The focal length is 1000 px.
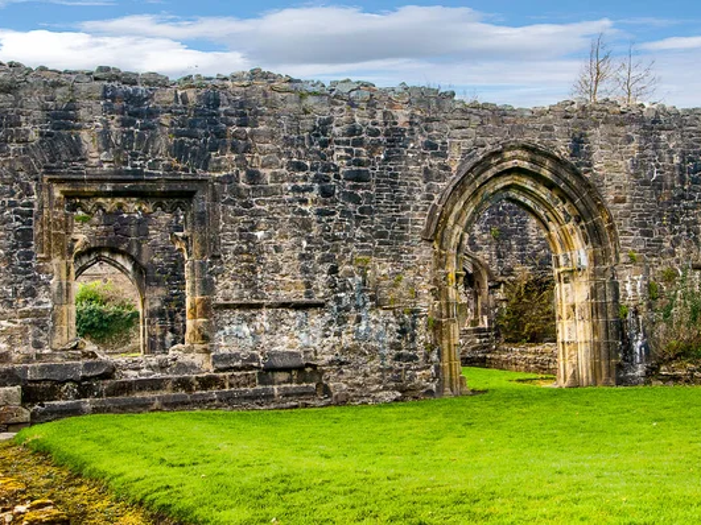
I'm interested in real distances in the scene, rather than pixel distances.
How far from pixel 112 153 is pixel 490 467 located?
6695 mm

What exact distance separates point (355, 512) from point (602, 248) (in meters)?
9.21

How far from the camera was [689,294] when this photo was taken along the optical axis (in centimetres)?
1501

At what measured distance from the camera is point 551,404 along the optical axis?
12363mm

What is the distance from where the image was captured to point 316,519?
637 centimetres

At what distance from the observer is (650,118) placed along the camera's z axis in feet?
48.9

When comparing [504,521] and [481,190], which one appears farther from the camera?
[481,190]

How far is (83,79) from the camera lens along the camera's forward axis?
12241 millimetres

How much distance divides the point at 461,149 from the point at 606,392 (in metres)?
3.86

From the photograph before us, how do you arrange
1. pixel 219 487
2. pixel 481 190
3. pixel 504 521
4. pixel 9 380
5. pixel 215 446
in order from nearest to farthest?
pixel 504 521 → pixel 219 487 → pixel 215 446 → pixel 9 380 → pixel 481 190

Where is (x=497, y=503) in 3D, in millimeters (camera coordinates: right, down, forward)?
(948, 1558, 6431)

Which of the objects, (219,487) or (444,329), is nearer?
(219,487)

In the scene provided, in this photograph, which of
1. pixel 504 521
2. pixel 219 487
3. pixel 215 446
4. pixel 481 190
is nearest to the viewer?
pixel 504 521

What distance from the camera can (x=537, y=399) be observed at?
1297 cm

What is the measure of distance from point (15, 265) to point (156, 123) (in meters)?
2.44

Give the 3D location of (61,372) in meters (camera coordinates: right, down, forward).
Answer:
(-3.42, 1.30, 11.81)

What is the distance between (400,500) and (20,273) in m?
6.91

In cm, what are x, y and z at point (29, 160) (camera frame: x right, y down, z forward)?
(-384, -123, 1197)

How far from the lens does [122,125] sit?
40.5 ft

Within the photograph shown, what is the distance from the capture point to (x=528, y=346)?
21.1m

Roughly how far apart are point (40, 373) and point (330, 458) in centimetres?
470

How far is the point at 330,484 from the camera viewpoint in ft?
23.4
